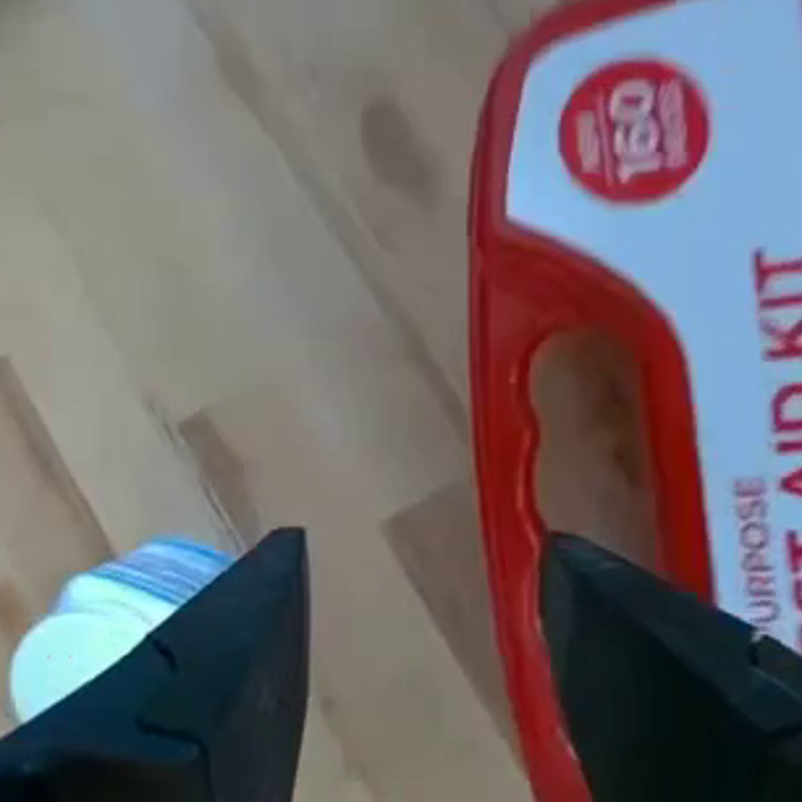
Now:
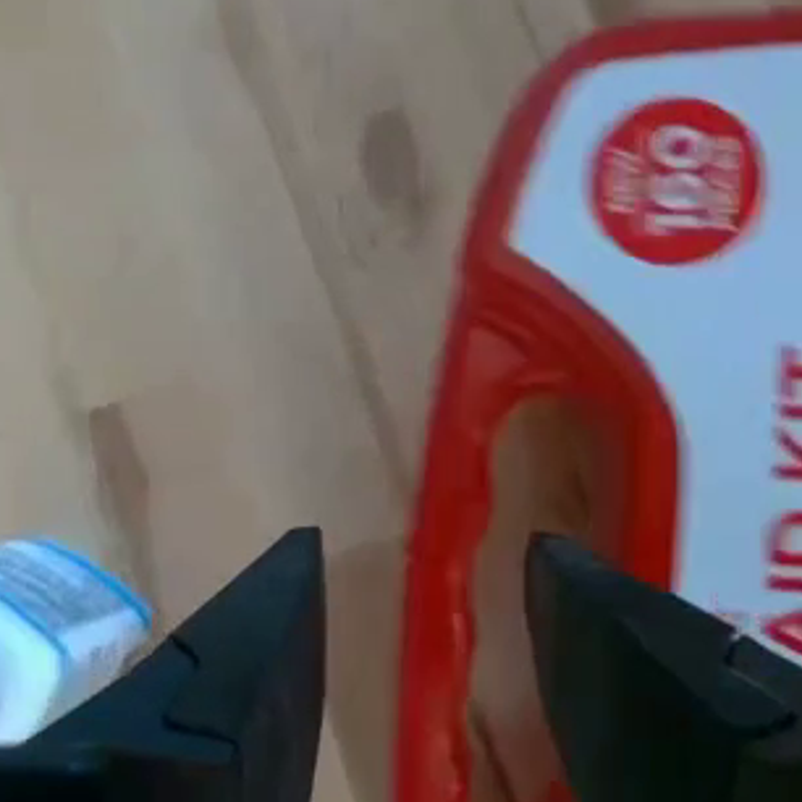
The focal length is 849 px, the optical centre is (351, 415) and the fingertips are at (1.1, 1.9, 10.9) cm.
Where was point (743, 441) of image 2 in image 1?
[734, 338]
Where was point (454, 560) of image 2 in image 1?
[517, 483]
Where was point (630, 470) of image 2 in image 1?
[646, 381]
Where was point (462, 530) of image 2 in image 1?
[519, 457]
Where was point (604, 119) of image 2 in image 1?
[564, 91]
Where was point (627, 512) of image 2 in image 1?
[651, 418]
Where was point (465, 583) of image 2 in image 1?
[529, 501]
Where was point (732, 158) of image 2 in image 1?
[677, 100]
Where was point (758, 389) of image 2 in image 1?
[740, 290]
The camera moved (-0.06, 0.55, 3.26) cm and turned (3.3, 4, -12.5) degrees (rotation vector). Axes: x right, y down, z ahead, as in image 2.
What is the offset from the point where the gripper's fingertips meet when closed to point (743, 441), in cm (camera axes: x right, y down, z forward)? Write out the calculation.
Same point in image 1: (734, 338)
Lens distortion: small
Corrected for the turn = (734, 338) rotated by (-3.3, -4, 12.5) degrees = (667, 464)
Shift in x = 667 - 743 = -76 px
Pixels from centre = 667 - 351 = 316 px
Depth = (focal length * move right - pixels from centre * move ahead) / shift = (849 * (-0.06) - 316 * 3.26) / (-76) = (-50.94 - 1030.16) / (-76) = -1081.1 / (-76) = 14.2 cm
Right of the camera = (x - centre x) * depth / focal length = (743 - 351) * 14.2 / 849 = 6.6 cm
Down from the camera = (y - centre y) * depth / focal length = (441 - 415) * 14.2 / 849 = 0.4 cm
From the fingertips = (right, down, depth) - fingertips = (6.6, 0.4, 14.2) - (1.1, 1.9, 10.9) = (5.5, -1.5, 3.3) cm
Between the fingers? no
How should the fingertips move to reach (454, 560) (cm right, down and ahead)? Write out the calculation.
Same point in image 1: (517, 483)
Lens distortion: small
Corrected for the turn = (517, 483) rotated by (-3.3, -4, 12.5) degrees = (434, 559)
Shift in x = 434 - 454 = -20 px
Pixels from centre = 434 - 351 = 83 px
Depth = (focal length * move right - pixels from centre * move ahead) / shift = (849 * (-0.06) - 83 * 3.26) / (-20) = (-50.94 - 270.58) / (-20) = -321.52 / (-20) = 16.1 cm
Right of the camera = (x - centre x) * depth / focal length = (454 - 351) * 16.1 / 849 = 2.0 cm
Down from the camera = (y - centre y) * depth / focal length = (560 - 415) * 16.1 / 849 = 2.7 cm
From the fingertips = (right, down, depth) - fingertips = (2.0, 2.7, 16.1) - (1.1, 1.9, 10.9) = (0.9, 0.8, 5.2) cm
Between the fingers? no
